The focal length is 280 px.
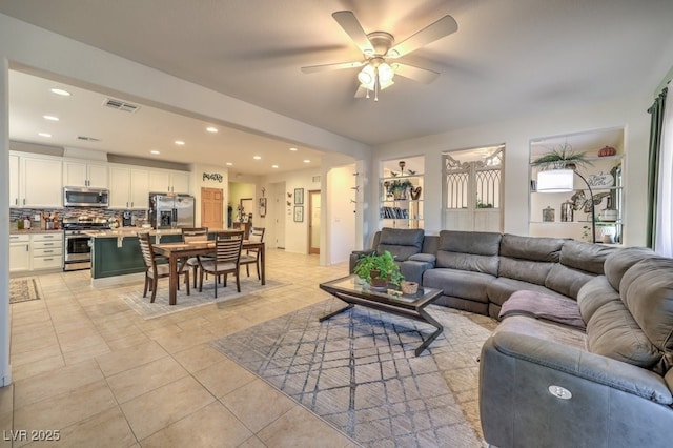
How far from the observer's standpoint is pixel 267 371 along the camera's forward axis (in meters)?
2.10

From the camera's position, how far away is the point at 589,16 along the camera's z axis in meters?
1.93

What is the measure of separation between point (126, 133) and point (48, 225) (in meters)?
2.95

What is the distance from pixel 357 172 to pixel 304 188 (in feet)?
9.98

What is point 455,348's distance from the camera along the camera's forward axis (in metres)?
2.49

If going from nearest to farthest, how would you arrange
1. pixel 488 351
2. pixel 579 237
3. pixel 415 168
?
pixel 488 351
pixel 579 237
pixel 415 168

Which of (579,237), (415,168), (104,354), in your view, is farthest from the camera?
(415,168)

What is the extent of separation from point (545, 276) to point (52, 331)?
5301 millimetres

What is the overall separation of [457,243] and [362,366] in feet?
8.78

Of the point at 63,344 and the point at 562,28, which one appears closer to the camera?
the point at 562,28

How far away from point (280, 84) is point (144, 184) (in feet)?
18.6

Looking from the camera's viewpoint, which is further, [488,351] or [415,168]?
[415,168]

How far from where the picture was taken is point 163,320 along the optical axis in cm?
309

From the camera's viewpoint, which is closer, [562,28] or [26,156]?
[562,28]

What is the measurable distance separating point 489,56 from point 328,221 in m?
4.46

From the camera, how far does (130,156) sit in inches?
265

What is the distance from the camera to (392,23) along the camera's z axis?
2.04 m

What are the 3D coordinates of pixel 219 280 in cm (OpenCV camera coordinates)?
(-205, 99, 487)

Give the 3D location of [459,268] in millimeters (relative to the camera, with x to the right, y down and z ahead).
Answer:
(1731, 632, 3926)

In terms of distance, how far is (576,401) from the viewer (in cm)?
114

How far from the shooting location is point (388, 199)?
5.64m

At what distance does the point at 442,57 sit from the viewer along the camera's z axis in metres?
2.47

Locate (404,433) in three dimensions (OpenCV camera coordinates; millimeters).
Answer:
(371, 1148, 1521)
